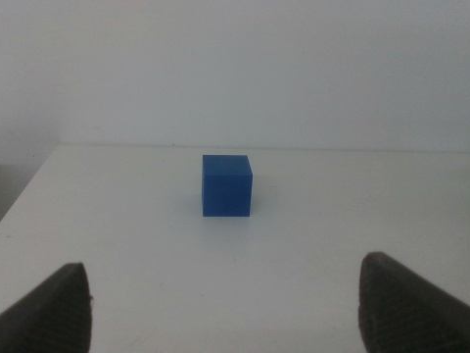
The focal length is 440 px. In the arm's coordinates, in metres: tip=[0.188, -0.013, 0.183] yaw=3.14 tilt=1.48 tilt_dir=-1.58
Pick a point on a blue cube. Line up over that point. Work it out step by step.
Blue cube: at (226, 184)
Going straight down, the gripper lands: below the picture
Gap right in the picture ≈ 0.016 m
Gap up in the picture ≈ 0.322 m
Picture right, in the arm's axes = (cos(yaw), sin(yaw)) = (cos(3.14), sin(3.14)) = (-1.000, 0.002)
Picture up, in the arm's axes = (-sin(yaw), cos(yaw)) = (-0.002, -1.000)
Move = gap right · picture right + gap up · picture up = 0.016 · (-1.000, 0.002) + 0.322 · (-0.002, -1.000) = (-0.017, -0.322) m
Target = tip + move = (0.188, -0.013) + (-0.017, -0.322) = (0.171, -0.335) m
Length of the move = √((-0.017)² + (-0.322)²) = 0.322 m
Lined up before the move (within 0.02 m)? 0.322 ≥ 0.02, so no
